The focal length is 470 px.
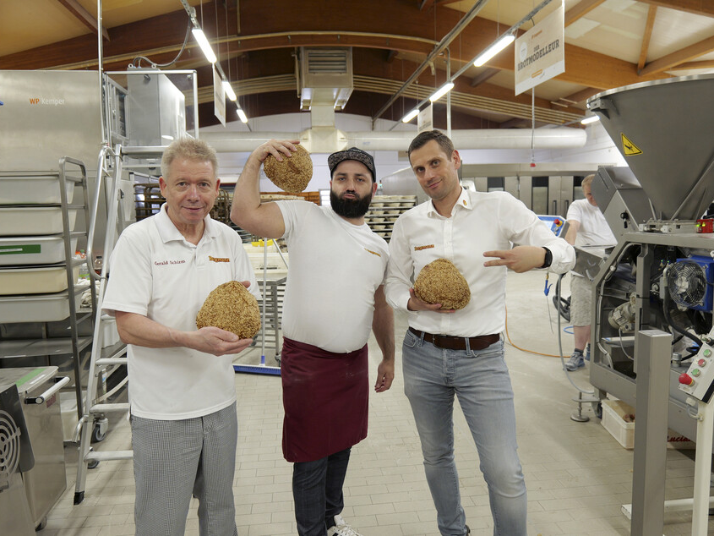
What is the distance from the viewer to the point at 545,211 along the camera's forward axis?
527 inches

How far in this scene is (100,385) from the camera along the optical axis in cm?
337

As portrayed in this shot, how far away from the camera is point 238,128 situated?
666 inches

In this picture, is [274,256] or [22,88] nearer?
[22,88]

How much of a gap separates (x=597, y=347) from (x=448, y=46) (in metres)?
7.84

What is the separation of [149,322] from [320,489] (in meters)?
0.99

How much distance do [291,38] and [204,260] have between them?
9.05m

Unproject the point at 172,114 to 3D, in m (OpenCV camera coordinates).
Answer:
(-1.62, -1.35, 4.12)

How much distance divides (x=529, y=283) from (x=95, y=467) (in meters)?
8.58

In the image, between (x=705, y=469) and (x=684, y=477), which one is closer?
(x=705, y=469)

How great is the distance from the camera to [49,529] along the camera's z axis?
7.60 feet

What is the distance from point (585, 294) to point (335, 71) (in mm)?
7537

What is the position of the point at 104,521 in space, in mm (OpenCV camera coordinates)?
(-1286, 1288, 2382)

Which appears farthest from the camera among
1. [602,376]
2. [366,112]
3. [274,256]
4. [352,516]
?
[366,112]

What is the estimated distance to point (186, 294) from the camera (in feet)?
4.95

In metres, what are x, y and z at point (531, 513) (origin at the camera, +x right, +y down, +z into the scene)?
(0.90, 1.26, 2.41)

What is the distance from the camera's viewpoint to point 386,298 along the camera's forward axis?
203 centimetres

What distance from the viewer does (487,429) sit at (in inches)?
69.2

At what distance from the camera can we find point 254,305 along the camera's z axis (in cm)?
159

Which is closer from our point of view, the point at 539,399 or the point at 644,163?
the point at 644,163

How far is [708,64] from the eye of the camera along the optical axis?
8.97 metres

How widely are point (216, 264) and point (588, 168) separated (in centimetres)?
1366

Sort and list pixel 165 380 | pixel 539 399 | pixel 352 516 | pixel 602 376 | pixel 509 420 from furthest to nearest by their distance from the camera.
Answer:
pixel 539 399 > pixel 602 376 > pixel 352 516 > pixel 509 420 > pixel 165 380
